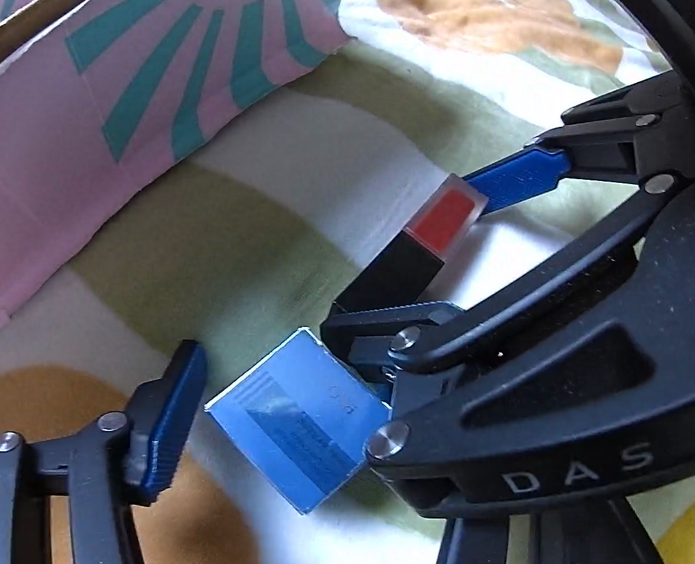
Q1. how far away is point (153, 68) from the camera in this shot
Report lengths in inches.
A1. 3.7in.

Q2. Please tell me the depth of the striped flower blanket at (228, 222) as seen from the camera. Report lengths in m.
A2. 0.134m.

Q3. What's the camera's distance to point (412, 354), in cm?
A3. 8.2cm.

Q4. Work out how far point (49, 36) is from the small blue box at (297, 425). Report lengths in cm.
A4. 11.9cm.

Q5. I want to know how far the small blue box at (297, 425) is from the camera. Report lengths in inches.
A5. 3.7in.

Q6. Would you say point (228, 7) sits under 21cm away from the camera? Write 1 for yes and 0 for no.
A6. 1

